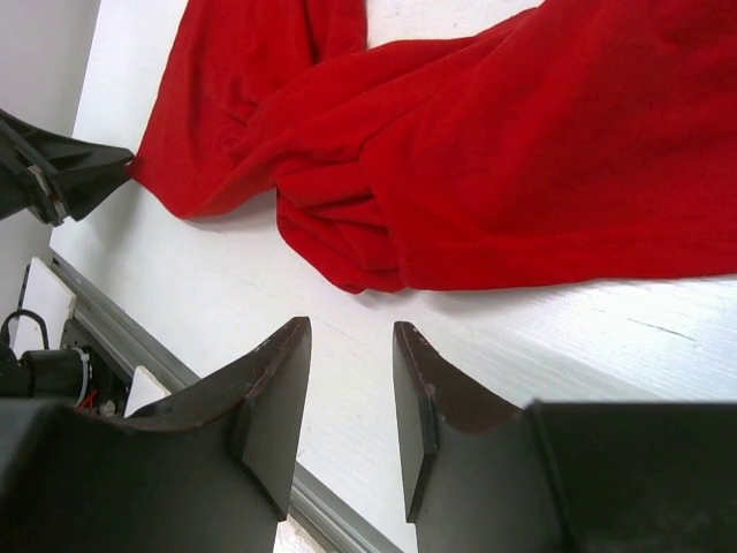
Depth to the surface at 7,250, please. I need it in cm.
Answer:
67.2cm
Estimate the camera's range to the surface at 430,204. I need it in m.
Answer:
0.198m
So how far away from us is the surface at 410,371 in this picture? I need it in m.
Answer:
0.104m
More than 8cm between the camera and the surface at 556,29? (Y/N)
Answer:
Y
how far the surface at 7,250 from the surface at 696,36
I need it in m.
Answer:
0.839m
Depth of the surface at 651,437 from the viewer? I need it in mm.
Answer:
34mm
